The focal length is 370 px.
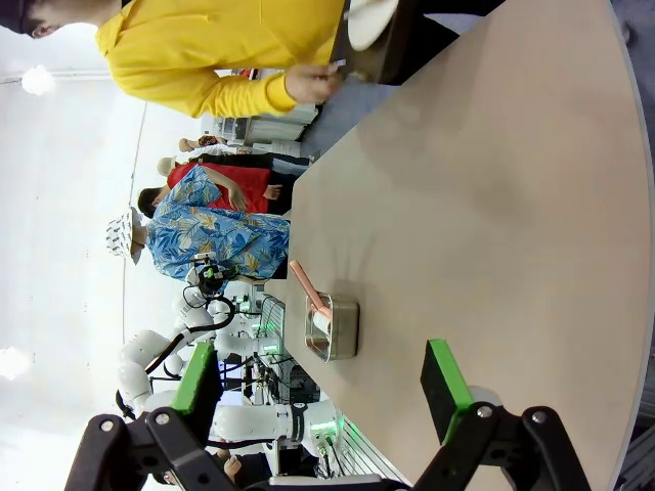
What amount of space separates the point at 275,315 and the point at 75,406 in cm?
377.4

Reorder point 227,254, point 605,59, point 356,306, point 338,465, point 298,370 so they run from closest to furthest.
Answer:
1. point 605,59
2. point 356,306
3. point 338,465
4. point 227,254
5. point 298,370

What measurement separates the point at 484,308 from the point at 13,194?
18.141ft

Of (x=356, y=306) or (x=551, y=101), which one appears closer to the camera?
(x=551, y=101)

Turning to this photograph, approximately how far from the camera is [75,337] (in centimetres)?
393.0

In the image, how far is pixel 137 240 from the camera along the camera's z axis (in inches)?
64.37

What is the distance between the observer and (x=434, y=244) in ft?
1.51

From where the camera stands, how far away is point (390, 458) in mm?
502

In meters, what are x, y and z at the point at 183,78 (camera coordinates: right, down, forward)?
(-0.348, -0.410, 0.767)

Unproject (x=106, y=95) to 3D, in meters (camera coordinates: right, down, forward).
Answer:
(-3.032, -2.105, 4.078)

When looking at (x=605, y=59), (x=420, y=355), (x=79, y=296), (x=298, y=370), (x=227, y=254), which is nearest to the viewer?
(x=605, y=59)

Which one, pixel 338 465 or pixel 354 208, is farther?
pixel 338 465

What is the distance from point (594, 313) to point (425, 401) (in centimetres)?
26.8

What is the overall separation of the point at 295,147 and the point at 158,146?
6.130 feet

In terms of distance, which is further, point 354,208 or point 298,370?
point 298,370

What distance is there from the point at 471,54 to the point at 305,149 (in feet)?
14.86

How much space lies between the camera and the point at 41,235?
12.399ft

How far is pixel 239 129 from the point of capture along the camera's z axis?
177.30 inches

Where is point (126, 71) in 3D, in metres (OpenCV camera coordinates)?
(-0.471, -0.415, 0.695)

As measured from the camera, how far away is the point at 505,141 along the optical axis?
0.34 meters

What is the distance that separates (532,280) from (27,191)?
17.911 feet

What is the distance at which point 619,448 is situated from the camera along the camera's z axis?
182 millimetres

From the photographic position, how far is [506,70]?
0.33m
